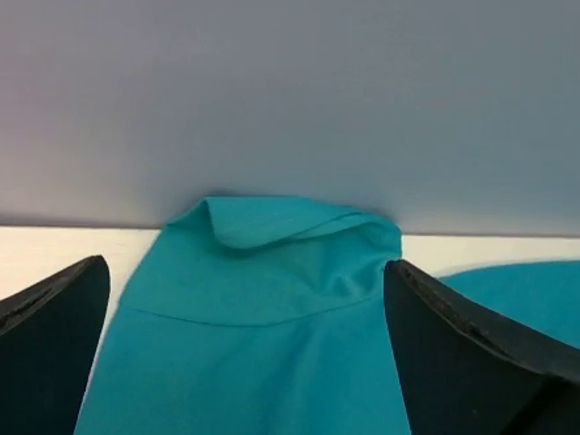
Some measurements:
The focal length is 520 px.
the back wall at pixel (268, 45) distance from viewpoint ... 18 centimeters
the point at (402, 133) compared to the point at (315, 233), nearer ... the point at (402, 133)
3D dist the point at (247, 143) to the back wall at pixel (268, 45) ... 7 centimeters
